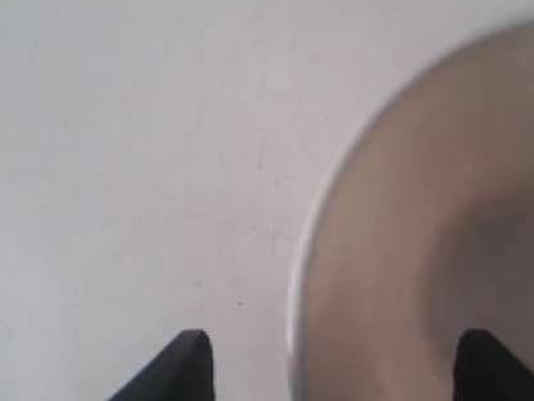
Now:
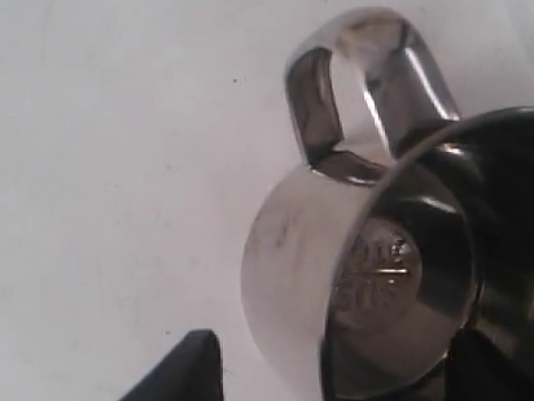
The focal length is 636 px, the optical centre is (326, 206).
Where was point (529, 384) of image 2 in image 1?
on the gripper
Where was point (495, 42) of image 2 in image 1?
out of view
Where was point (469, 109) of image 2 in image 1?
out of view
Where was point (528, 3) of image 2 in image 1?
out of view
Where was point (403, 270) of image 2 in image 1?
out of view
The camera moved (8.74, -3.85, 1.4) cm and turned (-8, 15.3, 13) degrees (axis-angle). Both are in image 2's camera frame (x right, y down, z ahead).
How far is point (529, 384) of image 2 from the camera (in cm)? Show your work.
In image 1: it moves with the camera, so can't triangulate
Depth by eye ~ 9.5 cm
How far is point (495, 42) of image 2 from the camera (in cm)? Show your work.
In image 1: out of view, so can't triangulate
Depth by eye ~ 20.8 cm
